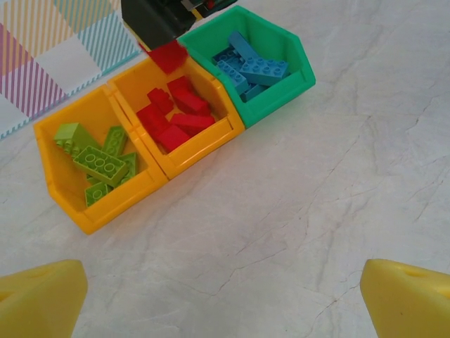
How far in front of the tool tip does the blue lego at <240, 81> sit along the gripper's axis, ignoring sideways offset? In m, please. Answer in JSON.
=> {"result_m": 0.337}
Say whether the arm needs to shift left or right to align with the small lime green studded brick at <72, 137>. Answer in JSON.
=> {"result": "left"}
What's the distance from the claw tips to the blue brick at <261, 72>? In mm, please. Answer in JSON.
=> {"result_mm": 348}
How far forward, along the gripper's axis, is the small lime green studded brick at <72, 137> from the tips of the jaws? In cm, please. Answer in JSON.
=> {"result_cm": 29.3}
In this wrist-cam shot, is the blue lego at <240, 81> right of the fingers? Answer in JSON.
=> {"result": true}
